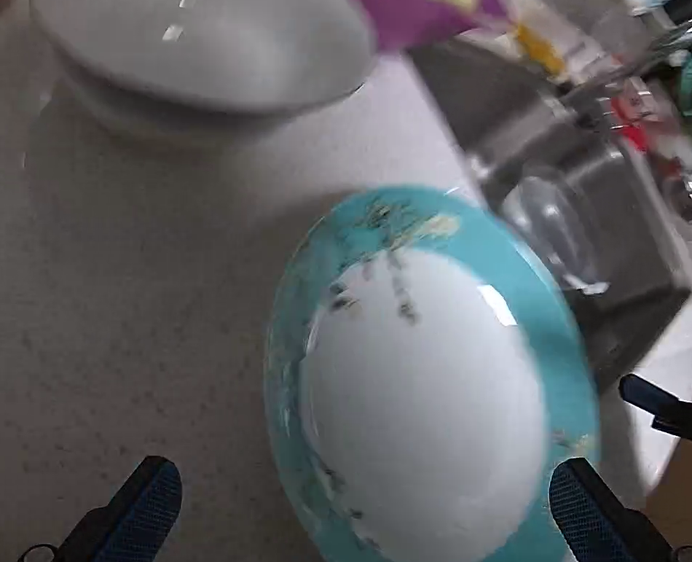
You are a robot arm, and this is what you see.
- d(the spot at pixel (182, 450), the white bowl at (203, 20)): 0.298 m
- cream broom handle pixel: not in the image
